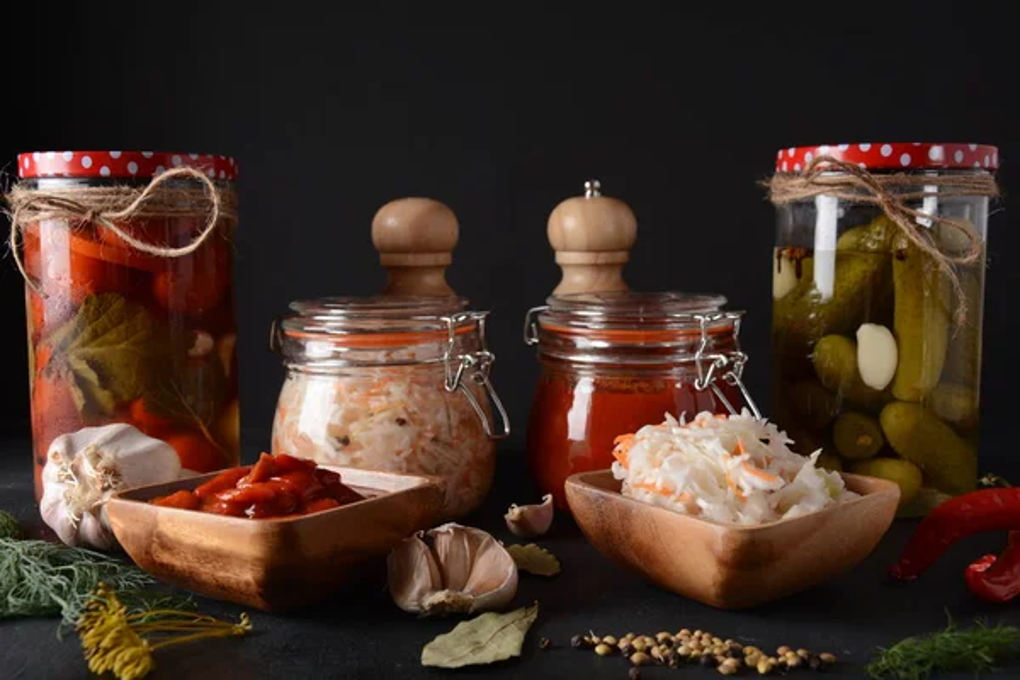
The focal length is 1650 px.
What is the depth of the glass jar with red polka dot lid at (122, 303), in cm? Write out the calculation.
Opposite edges: (37, 150), (40, 497)
Physical size ≈ 14.3 cm
Size in the image = sqrt((40 - 37)^2 + (497 - 150)^2) = 347 px
Distance from the camera = focal length * physical size / size in the image = 1650 * 14.3 / 347 = 68.0 cm
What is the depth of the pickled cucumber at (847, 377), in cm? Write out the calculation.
Opposite edges: (826, 335), (868, 407)
Physical size ≈ 3.4 cm
Size in the image = sqrt((868 - 826)^2 + (407 - 335)^2) = 83 px
Distance from the camera = focal length * physical size / size in the image = 1650 * 3.4 / 83 = 67.6 cm
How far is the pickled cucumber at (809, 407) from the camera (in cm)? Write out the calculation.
Opposite edges: (787, 404), (839, 404)
Physical size ≈ 2.2 cm
Size in the image = 839 - 787 = 52 px
Distance from the camera = focal length * physical size / size in the image = 1650 * 2.2 / 52 = 69.8 cm
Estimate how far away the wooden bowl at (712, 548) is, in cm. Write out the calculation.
Opposite edges: (565, 500), (898, 505)
Physical size ≈ 11.2 cm
Size in the image = sqrt((898 - 565)^2 + (505 - 500)^2) = 333 px
Distance from the camera = focal length * physical size / size in the image = 1650 * 11.2 / 333 = 55.5 cm
